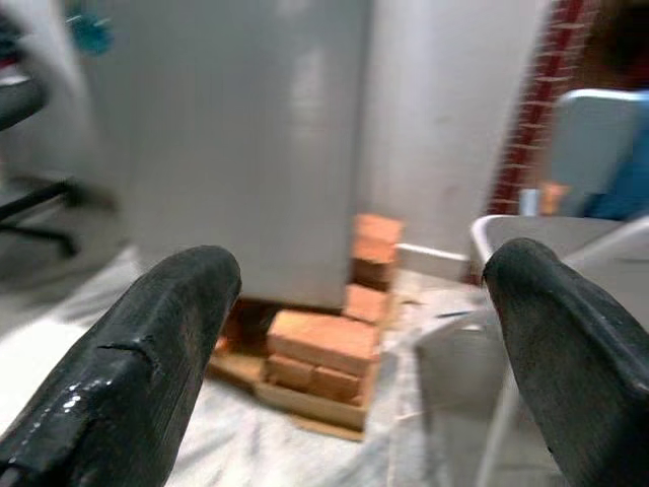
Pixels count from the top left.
[request] The surface at (x=641, y=64) — depth?
[reply] 82.4 centimetres.
[request] What's the camera's distance to the surface at (x=185, y=337)?
[reply] 7.2 centimetres.
[request] distance camera the surface at (x=512, y=153)
[reply] 93.1 centimetres.
[request] How much deeper does the surface at (x=392, y=229) sit in the image than the surface at (x=447, y=330)?
[reply] 25.9 centimetres.
